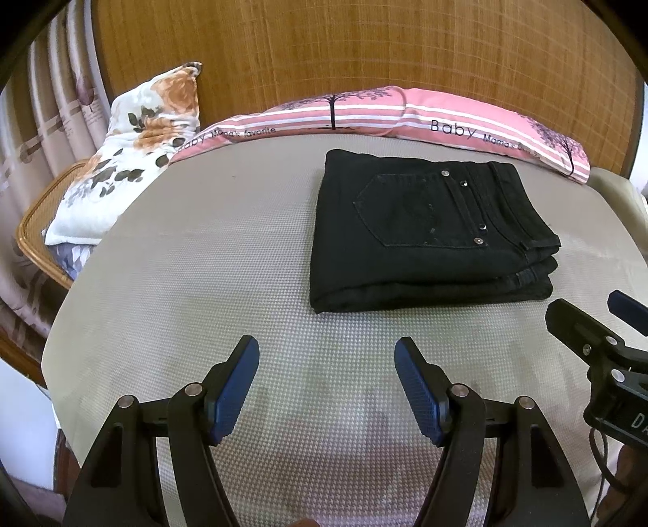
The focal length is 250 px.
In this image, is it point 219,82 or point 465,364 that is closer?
point 465,364

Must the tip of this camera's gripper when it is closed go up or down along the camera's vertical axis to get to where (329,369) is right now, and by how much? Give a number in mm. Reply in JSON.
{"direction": "down", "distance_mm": 35}

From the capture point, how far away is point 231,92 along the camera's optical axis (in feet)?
1.731

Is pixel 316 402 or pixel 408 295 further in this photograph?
pixel 408 295

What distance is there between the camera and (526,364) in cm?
15.2

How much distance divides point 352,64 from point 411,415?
682mm

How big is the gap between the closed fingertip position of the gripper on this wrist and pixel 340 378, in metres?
0.058

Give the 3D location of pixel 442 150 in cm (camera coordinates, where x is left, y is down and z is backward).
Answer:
(-22.2, -23.3, -39.2)

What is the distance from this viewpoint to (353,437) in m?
0.142

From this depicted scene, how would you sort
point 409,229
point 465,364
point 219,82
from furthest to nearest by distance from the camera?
point 219,82
point 409,229
point 465,364

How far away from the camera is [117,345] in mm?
192

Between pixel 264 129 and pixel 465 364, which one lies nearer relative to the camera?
pixel 465 364

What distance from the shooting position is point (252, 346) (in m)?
0.107

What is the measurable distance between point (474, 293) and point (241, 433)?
213 millimetres

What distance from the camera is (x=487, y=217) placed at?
0.222 m

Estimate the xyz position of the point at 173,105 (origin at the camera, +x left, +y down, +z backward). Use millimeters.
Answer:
(430, -476, -485)

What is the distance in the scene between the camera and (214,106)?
0.559 metres

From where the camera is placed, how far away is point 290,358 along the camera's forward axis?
18.3 centimetres

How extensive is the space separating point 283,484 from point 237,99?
0.793 metres

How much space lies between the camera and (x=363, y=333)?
0.628ft

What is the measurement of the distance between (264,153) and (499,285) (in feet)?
1.414

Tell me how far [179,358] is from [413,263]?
0.217 metres

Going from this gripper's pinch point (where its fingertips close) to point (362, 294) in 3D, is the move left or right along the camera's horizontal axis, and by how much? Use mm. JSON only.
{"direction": "right", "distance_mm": 29}

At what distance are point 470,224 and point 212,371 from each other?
25.1 centimetres

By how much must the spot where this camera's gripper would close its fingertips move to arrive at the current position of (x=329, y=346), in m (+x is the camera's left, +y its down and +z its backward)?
(-0.003, 0.021, -0.057)

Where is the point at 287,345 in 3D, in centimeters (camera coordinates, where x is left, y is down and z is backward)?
(3.0, 5.6, -19.0)

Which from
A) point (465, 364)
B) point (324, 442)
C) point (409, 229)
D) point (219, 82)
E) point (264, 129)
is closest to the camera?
point (324, 442)
